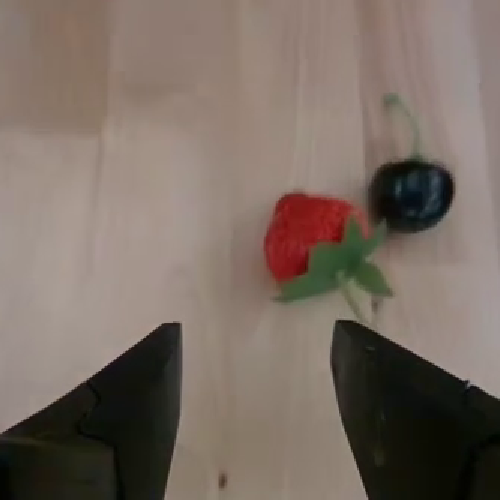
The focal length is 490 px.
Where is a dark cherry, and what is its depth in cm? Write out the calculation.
Location: (412, 186)
Opposite edges: (412, 159), (412, 231)
Size in pixels = 231 - 159 = 72 px
True size ≈ 2.4 cm
Depth = focal length * true size / size in pixels = 490 * 2.4 / 72 = 16.3 cm
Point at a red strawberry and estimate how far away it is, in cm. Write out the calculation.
Location: (311, 216)
Opposite edges: (264, 251), (351, 202)
Size in pixels = sqrt((351 - 264)^2 + (251 - 202)^2) = 100 px
True size ≈ 2.9 cm
Depth = focal length * true size / size in pixels = 490 * 2.9 / 100 = 14.2 cm
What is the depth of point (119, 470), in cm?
6.1
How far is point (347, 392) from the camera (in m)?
0.086
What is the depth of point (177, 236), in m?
0.166
